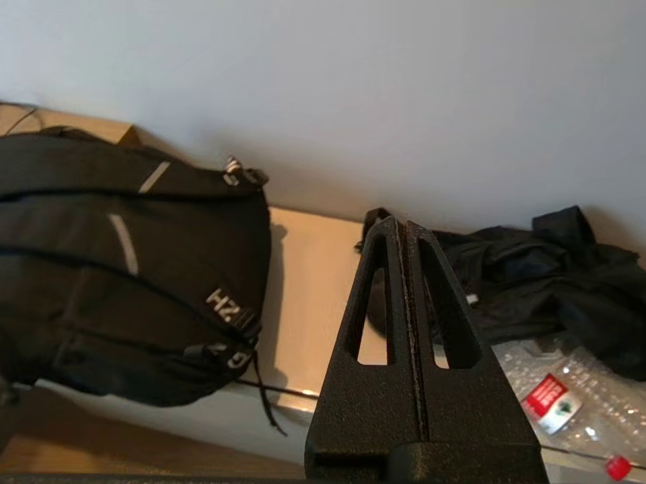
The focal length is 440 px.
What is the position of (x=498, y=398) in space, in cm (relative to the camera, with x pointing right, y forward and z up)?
(3.0, 7.3, -2.7)

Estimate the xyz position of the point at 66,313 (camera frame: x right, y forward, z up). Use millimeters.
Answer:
(-280, 505, -79)

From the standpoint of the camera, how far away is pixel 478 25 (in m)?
0.501

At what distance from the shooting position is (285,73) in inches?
24.69

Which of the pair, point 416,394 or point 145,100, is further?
point 145,100

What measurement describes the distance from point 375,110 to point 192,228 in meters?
0.303

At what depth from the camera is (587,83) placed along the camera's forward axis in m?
0.513

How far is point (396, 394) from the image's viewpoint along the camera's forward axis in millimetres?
75

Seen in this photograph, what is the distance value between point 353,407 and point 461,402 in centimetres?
1.8

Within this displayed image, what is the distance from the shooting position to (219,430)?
888 mm

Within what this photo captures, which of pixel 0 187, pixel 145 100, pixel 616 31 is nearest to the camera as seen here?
pixel 616 31

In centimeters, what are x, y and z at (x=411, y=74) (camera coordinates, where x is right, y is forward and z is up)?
(11.7, 57.2, 22.1)

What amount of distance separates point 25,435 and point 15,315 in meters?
0.755

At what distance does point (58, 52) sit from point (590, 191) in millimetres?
840

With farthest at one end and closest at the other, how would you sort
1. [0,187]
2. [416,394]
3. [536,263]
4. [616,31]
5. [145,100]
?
[145,100]
[536,263]
[0,187]
[616,31]
[416,394]

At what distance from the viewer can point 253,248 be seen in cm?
63.3

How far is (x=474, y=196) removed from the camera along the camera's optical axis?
706mm

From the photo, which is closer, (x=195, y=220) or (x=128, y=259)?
(x=128, y=259)

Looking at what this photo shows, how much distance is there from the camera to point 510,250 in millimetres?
648

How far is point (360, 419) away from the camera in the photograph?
0.071 m

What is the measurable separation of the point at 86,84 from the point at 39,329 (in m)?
0.435

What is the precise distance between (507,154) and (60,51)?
69.2cm

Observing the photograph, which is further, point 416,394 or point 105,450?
point 105,450
